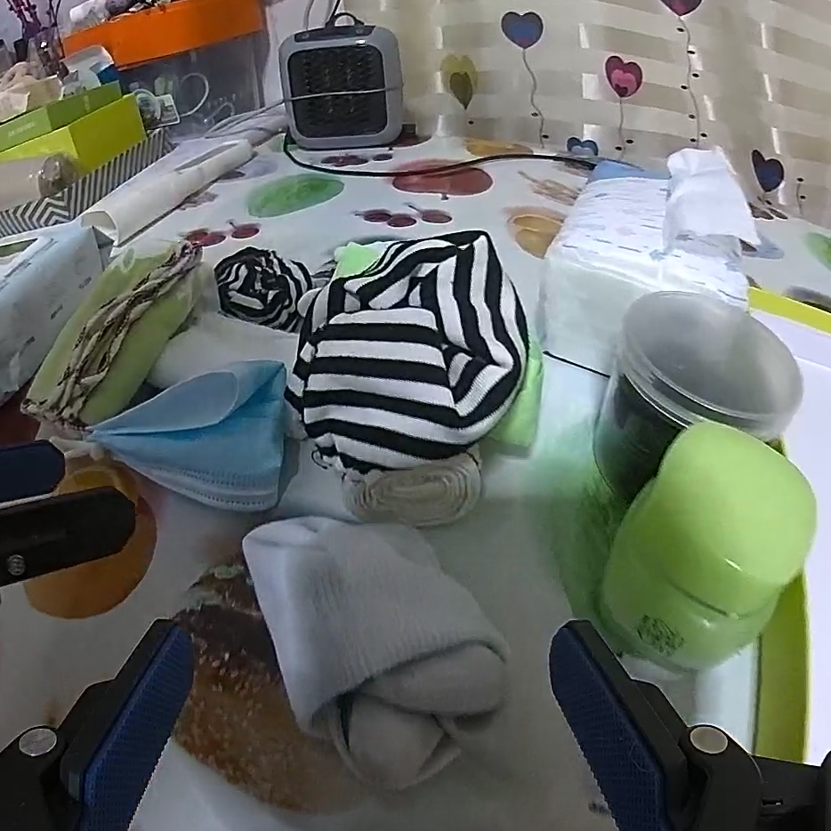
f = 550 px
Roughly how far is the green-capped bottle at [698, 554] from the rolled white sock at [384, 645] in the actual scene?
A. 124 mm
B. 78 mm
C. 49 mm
B
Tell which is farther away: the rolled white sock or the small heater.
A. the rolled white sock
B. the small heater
B
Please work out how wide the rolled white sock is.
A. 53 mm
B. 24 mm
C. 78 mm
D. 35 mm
A
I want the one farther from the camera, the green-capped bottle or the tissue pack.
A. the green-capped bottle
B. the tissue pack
B
